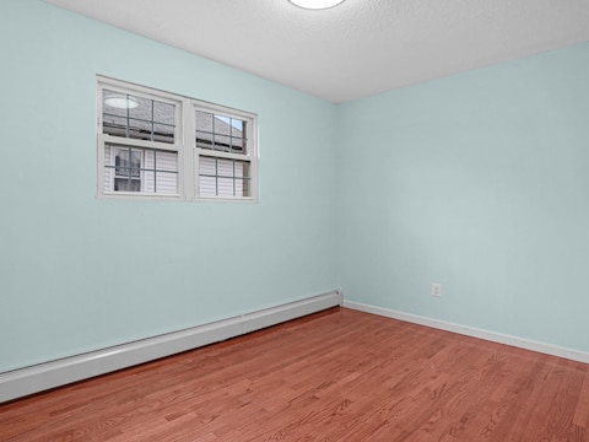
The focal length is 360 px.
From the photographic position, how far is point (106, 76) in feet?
8.66

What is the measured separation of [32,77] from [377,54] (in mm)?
2628

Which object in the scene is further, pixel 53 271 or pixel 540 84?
pixel 540 84

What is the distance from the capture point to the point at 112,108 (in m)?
2.80

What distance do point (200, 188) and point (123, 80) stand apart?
1.07 meters

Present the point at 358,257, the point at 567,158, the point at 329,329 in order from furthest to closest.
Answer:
the point at 358,257, the point at 329,329, the point at 567,158

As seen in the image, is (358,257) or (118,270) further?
(358,257)

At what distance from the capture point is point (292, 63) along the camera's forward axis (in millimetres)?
3392

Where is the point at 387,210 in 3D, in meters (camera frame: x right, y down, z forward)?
(1.06, -0.12, 4.21)

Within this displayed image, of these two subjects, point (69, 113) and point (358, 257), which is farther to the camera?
point (358, 257)

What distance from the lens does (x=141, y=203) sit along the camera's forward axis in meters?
2.83

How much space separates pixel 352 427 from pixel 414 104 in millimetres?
3236

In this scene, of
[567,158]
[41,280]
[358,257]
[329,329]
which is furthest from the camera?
[358,257]

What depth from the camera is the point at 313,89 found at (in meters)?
4.12

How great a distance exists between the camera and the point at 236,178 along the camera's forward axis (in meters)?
3.69

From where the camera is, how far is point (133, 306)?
2.77 metres

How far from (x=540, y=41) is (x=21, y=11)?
3.73 m

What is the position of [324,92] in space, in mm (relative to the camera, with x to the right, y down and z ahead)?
(345, -1488, 4241)

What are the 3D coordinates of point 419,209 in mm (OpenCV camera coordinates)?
(1322, -124, 3929)

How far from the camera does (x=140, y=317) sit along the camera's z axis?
2.82 metres

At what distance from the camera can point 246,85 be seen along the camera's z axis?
360cm

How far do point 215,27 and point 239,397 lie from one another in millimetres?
2605

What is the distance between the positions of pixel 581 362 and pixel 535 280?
681 mm
